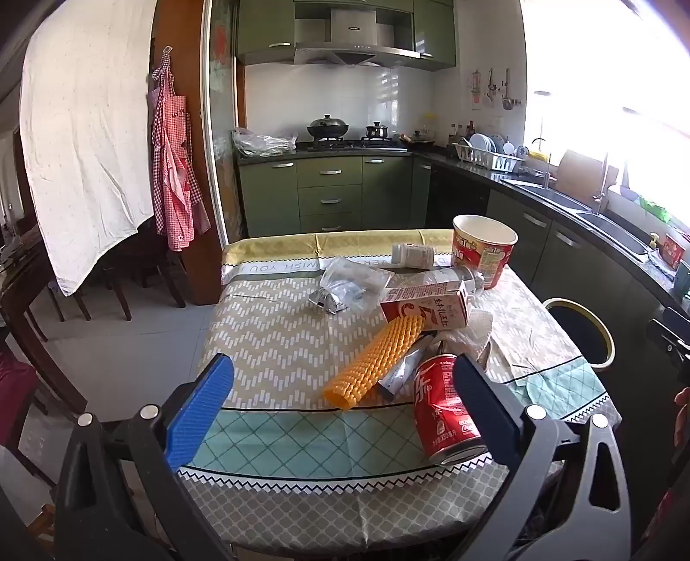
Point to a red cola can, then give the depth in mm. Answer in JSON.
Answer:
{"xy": [444, 410], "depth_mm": 210}

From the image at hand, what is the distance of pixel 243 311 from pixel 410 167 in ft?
5.948

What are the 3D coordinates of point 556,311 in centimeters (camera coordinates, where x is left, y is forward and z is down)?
(-52.7, 49.3, 7.2)

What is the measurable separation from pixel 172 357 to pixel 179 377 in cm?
15.8

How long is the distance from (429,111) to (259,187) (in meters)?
1.722

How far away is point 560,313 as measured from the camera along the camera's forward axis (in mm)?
491

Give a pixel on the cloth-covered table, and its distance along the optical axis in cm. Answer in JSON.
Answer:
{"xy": [280, 337], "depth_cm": 36.8}

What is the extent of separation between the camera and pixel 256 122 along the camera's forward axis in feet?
6.126

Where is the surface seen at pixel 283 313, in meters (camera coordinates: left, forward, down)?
(0.092, 0.408, 0.049)

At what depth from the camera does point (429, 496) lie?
0.592 feet

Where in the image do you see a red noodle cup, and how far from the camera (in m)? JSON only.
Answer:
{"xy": [485, 254], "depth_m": 0.406}

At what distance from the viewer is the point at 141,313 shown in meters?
1.449

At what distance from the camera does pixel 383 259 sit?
551 millimetres

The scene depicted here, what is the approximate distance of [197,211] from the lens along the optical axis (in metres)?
1.193

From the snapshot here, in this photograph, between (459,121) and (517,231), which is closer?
(517,231)

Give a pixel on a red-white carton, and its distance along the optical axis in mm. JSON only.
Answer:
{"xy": [425, 308], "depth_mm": 322}

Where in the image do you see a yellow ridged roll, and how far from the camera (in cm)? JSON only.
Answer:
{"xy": [375, 363], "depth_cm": 26.6}

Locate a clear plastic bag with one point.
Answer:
(349, 280)

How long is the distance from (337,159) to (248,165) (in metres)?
0.618

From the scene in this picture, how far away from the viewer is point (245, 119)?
182.1cm

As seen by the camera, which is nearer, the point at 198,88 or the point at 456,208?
the point at 198,88

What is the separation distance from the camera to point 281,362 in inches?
12.93
